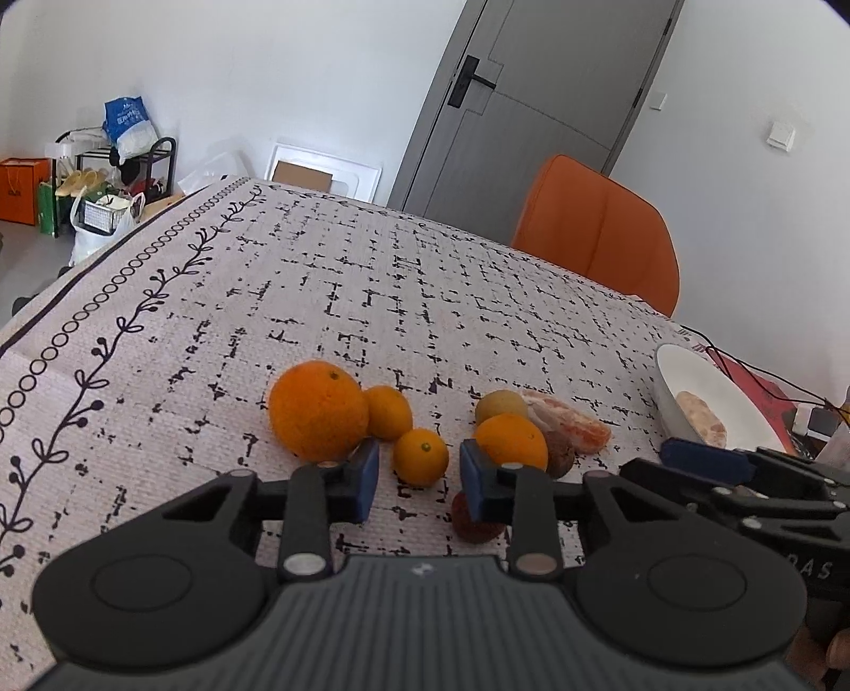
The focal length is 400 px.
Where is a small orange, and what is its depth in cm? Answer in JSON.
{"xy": [421, 457], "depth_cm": 15.5}
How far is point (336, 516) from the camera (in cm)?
9.4
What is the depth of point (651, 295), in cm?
78.9
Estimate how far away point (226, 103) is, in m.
1.23
